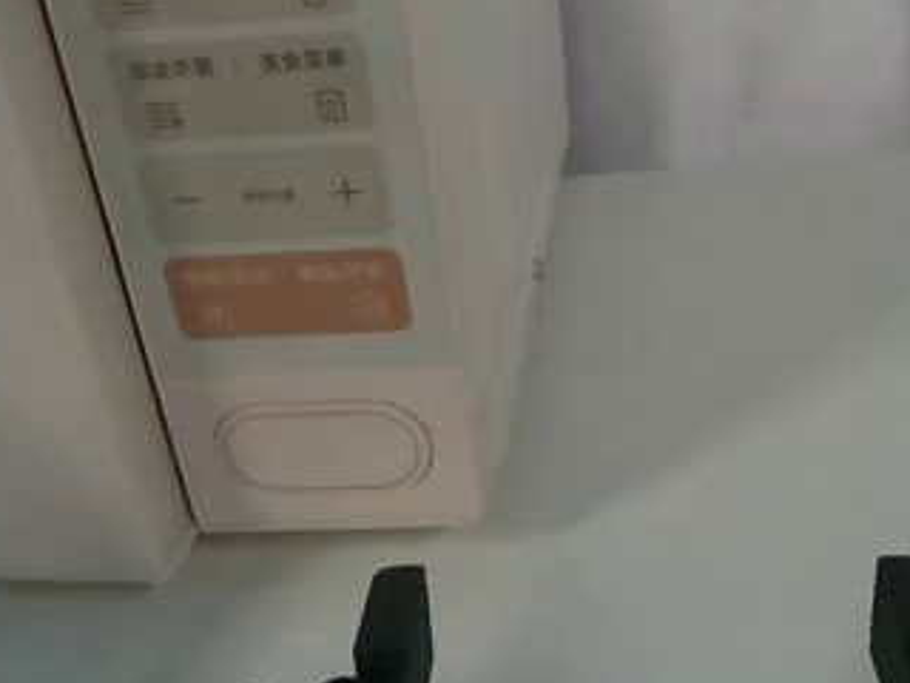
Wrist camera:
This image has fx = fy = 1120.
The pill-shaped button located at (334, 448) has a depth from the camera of 29.0 centimeters.
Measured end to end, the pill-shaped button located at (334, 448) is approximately 5.4 centimeters.
